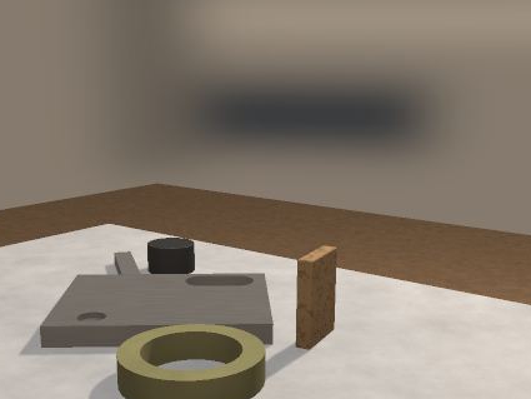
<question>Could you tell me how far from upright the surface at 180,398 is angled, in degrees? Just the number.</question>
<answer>0</answer>
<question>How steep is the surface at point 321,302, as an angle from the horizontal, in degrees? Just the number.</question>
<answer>90</answer>
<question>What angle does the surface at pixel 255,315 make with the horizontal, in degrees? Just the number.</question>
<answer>0</answer>
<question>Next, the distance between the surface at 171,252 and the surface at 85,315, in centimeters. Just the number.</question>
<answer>18.7</answer>
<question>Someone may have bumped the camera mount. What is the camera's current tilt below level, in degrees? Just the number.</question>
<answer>10</answer>
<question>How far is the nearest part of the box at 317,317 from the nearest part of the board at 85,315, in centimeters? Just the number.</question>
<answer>2.0</answer>
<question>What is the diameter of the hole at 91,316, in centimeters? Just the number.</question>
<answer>2.5</answer>
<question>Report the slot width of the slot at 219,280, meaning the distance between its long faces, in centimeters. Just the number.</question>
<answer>3.6</answer>
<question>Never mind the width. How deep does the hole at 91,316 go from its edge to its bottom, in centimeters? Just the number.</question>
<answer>0.5</answer>
